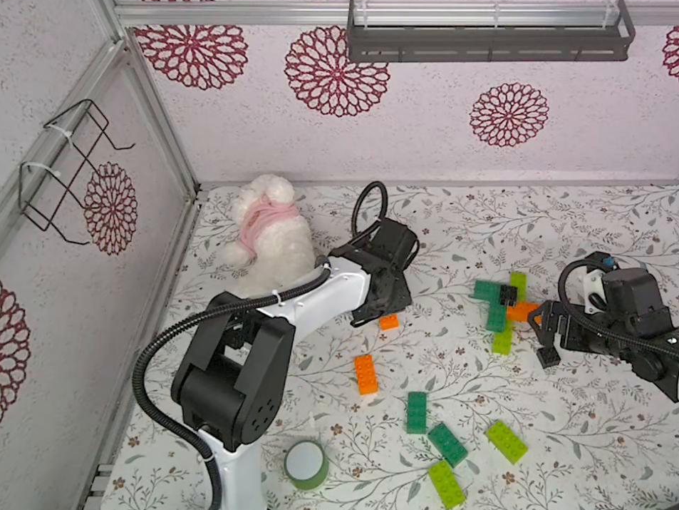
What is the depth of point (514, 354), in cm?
96.7
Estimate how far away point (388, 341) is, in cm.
98.5
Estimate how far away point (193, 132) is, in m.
1.155
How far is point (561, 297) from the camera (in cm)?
69.2
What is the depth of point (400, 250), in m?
0.796
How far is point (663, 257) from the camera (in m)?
1.112
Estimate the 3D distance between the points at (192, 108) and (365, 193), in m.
0.496
